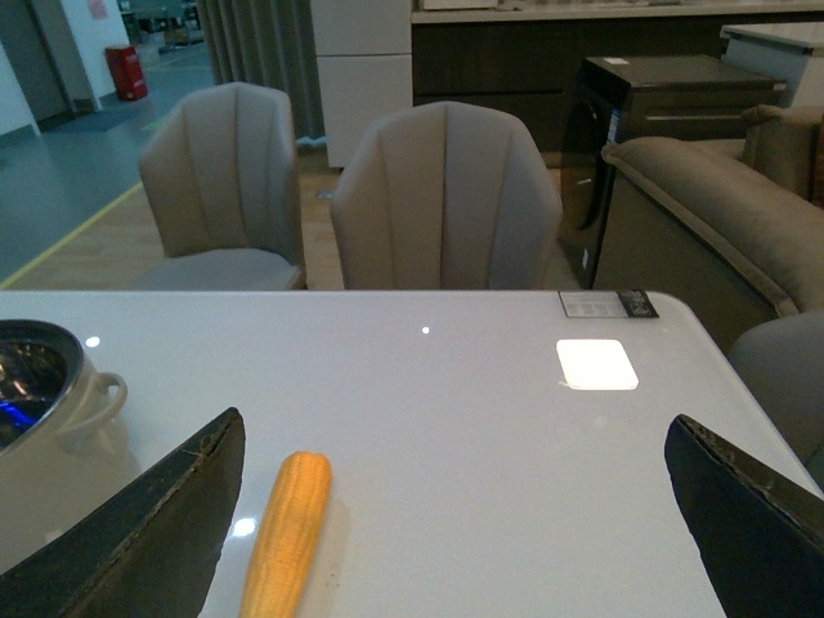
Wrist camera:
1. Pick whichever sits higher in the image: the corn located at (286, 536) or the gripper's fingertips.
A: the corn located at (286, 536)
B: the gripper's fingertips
B
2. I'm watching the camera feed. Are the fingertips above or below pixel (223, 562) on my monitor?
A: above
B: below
A
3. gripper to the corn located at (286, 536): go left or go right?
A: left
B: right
A
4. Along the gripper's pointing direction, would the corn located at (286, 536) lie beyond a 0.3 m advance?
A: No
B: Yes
A
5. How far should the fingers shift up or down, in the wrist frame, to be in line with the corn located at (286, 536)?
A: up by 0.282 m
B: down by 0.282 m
B
